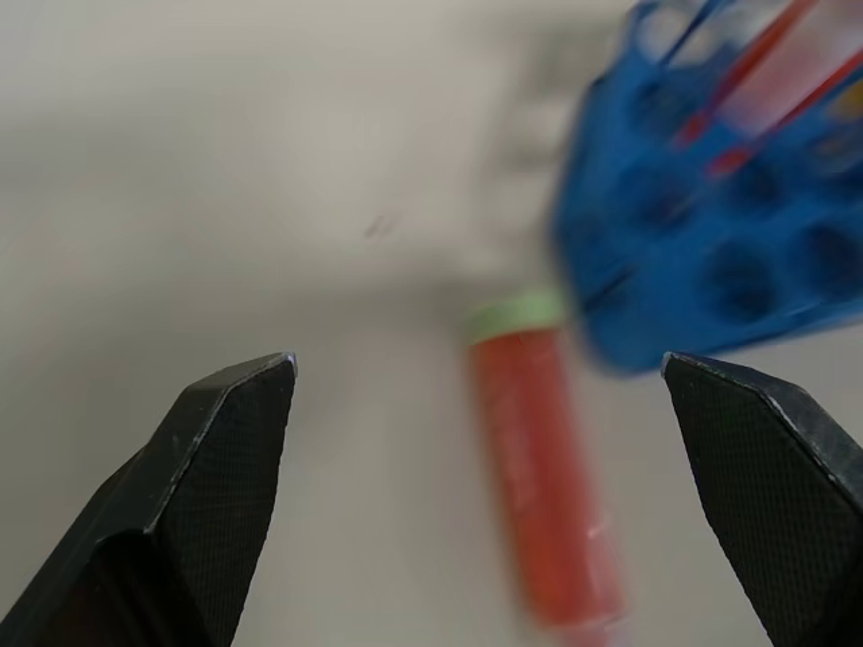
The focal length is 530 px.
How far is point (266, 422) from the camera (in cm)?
8.5
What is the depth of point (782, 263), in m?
0.171
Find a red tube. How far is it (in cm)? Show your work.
Pixel: (546, 487)
Edges: (494, 482), (585, 463)
Size in pixels = √((585 - 494)² + (482 - 463)²) = 93 px
Physical size ≈ 2.9 cm
Depth = focal length × physical size / size in pixels = 530 × 2.9 / 93 = 16.5 cm
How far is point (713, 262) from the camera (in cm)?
16.8
